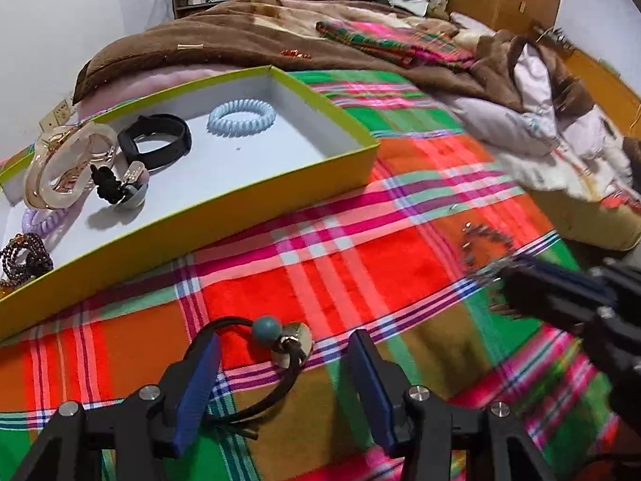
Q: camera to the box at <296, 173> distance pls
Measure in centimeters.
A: around 14.1 centimeters
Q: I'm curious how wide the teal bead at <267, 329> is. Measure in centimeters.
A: around 1.2 centimeters
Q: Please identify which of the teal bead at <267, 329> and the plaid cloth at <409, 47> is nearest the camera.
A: the teal bead
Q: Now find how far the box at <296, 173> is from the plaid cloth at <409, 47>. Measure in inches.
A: around 20.7 inches
